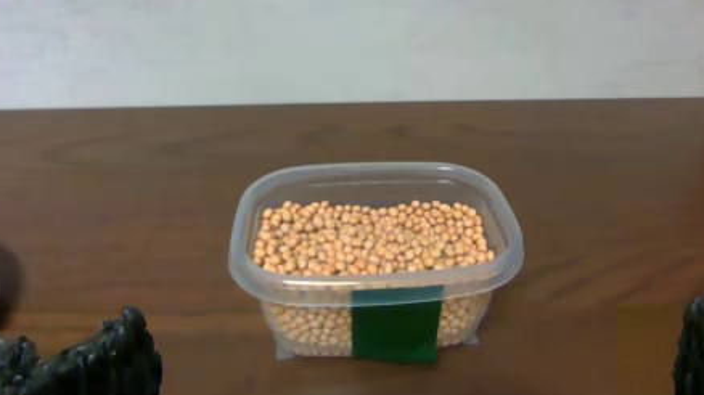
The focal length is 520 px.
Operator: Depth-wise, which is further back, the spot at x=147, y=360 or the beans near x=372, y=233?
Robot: The beans near x=372, y=233, by depth.
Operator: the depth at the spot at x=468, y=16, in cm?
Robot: Its depth is about 57.0 centimeters.
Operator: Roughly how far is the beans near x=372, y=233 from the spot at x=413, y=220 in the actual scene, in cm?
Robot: Close to 2.9 centimeters.
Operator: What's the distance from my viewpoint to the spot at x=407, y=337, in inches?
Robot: Its depth is about 11.3 inches.
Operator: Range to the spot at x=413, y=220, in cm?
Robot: It's roughly 32.5 centimeters from the lens.
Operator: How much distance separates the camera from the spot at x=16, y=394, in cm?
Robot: Depth: 7.2 centimeters.
